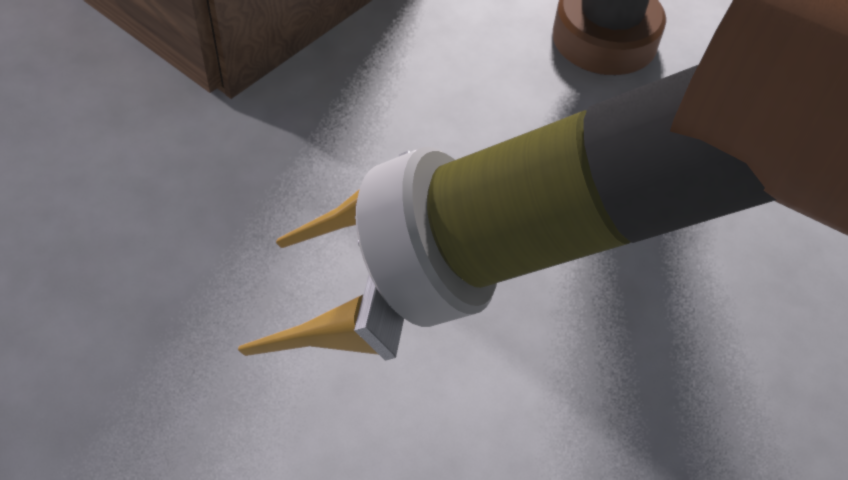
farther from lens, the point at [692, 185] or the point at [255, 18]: The point at [255, 18]
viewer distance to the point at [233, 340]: 0.581 m
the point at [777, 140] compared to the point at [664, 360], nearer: The point at [777, 140]
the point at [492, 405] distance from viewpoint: 0.563 m
